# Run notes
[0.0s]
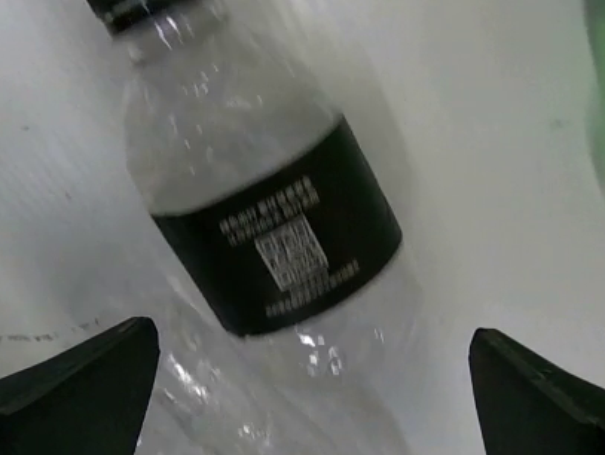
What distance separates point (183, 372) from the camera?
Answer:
22.7 cm
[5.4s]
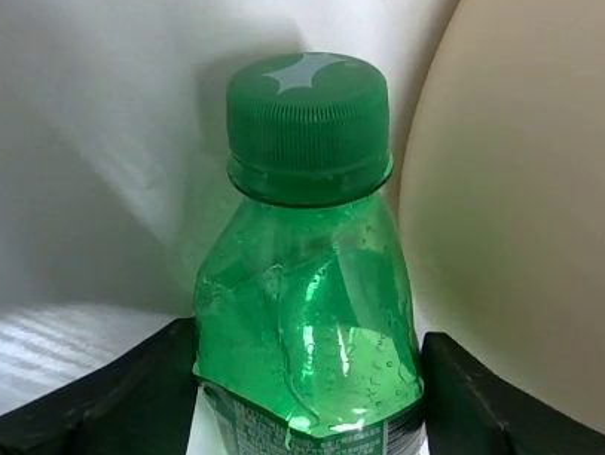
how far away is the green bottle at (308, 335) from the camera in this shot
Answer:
11.2 cm
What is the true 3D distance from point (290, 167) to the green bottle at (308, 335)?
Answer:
3.2 cm
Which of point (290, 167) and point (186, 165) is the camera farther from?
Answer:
point (186, 165)
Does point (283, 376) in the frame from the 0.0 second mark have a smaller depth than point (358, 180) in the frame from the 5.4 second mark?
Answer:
no
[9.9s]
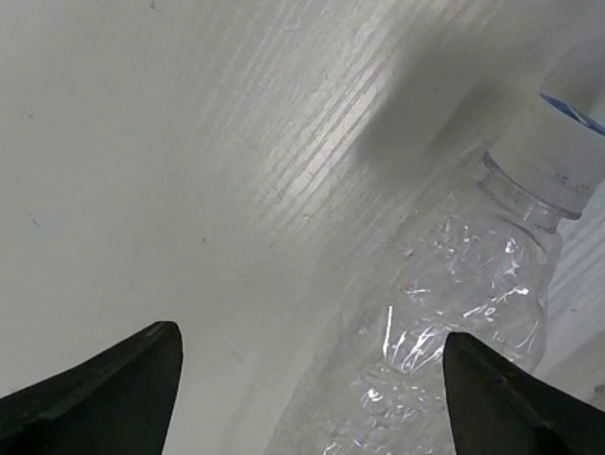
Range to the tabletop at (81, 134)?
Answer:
24.7 cm
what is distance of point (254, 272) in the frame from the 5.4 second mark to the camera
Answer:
11.5 cm
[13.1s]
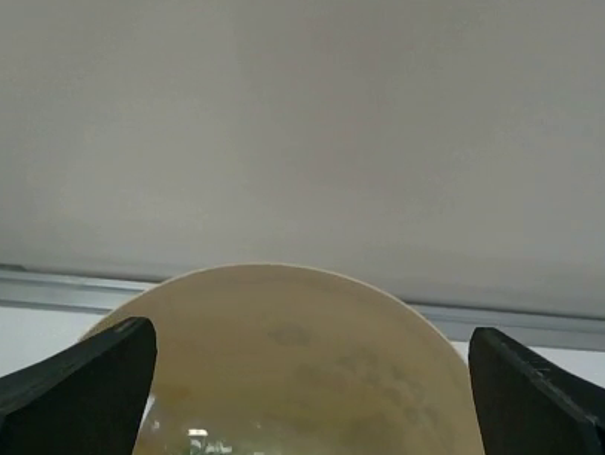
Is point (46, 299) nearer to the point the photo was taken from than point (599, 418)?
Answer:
no
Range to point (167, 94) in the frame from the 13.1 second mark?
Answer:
48.6 cm
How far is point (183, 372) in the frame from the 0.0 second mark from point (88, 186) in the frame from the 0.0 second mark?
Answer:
7.9 cm
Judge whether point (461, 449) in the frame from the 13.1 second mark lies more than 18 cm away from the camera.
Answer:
yes
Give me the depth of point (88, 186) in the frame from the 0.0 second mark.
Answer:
19.8 cm
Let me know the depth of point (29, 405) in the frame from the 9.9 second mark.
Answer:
9.0 cm
